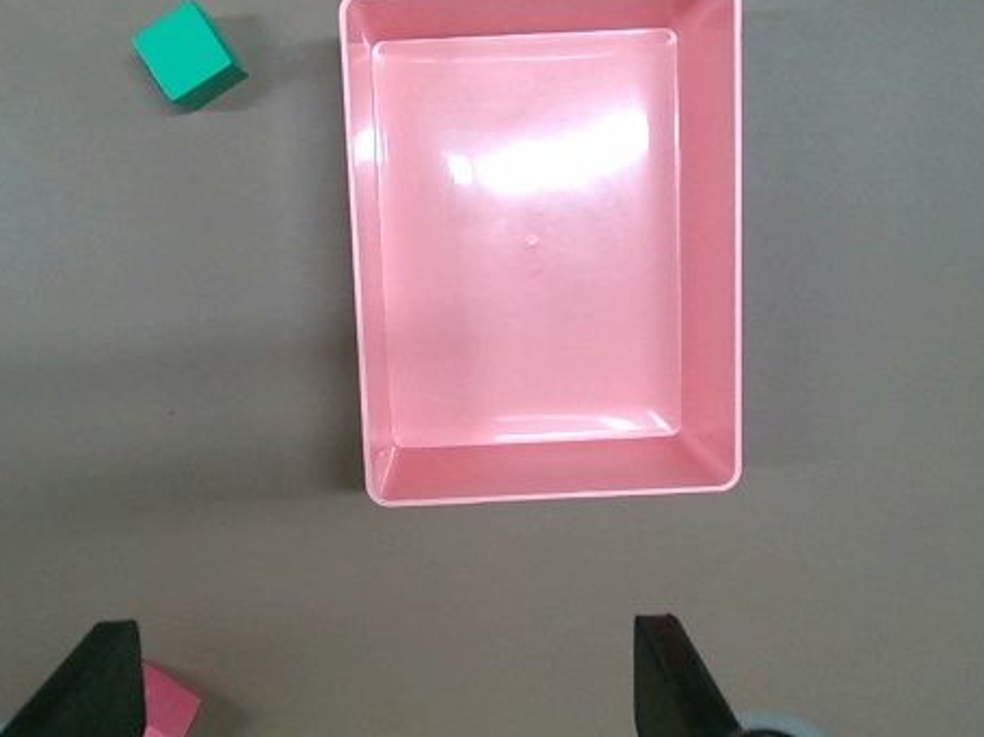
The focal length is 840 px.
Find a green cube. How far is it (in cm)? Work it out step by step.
Position in the image: (187, 52)
Endpoints: (156, 80), (222, 35)
Span in the image = √((222 − 156)² + (80 − 35)²) = 80 px
True span ≈ 5.4 cm
Distance = focal length × true span ÷ span in the image = 840 × 5.4 ÷ 80 = 56.7 cm
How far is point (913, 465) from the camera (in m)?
0.634
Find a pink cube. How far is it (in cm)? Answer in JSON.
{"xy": [171, 709], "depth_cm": 64.3}
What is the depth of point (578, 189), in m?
0.607
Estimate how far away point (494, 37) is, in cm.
59.2
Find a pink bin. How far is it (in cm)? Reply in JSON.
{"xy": [548, 128], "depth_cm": 60.1}
